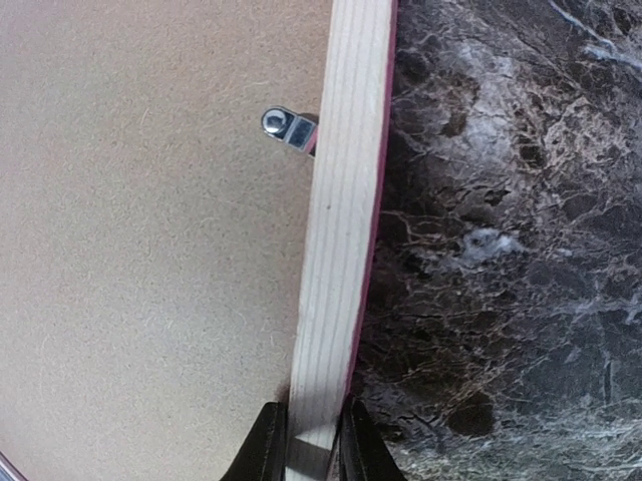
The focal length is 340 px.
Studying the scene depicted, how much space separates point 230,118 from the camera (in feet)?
0.328

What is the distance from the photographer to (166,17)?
10.1cm

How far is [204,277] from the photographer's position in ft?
0.350

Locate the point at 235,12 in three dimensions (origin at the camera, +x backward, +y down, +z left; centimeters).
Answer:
(-9.4, -7.6, 2.5)

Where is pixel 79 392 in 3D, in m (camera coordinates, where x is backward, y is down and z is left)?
(-0.131, 0.074, 0.114)

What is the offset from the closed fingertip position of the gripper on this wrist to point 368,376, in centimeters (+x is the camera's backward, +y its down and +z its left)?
(-0.5, -1.1, -1.7)

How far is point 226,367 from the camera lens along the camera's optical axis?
0.107 meters

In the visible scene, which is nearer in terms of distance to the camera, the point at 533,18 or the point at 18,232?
the point at 533,18

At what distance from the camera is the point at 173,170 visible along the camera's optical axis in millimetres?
106

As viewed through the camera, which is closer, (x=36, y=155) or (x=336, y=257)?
(x=336, y=257)

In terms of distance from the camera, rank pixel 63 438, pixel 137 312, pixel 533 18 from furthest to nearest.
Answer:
pixel 63 438 → pixel 137 312 → pixel 533 18

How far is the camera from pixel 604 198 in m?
0.073

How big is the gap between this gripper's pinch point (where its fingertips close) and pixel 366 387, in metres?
0.019

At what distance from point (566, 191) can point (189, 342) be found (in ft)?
0.419

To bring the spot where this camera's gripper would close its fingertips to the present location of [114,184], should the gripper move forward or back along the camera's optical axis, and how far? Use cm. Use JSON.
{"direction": "forward", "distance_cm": 1.9}

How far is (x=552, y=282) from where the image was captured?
81 millimetres

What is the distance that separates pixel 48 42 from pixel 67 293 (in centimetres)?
12.7

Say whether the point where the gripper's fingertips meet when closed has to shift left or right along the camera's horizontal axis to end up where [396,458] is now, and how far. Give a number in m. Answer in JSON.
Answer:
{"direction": "right", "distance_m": 0.029}

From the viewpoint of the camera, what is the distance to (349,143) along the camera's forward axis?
0.266ft

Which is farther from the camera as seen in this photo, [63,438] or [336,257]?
[63,438]

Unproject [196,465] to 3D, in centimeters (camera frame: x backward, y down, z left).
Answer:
(-11.6, 9.3, 4.8)

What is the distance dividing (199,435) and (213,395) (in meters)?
0.023

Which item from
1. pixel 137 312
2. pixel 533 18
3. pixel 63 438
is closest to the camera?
pixel 533 18

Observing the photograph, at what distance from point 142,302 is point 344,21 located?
11.3 centimetres

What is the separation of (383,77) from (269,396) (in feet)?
0.327

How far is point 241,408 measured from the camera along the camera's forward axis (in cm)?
10.7

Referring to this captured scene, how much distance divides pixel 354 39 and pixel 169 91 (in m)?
0.066
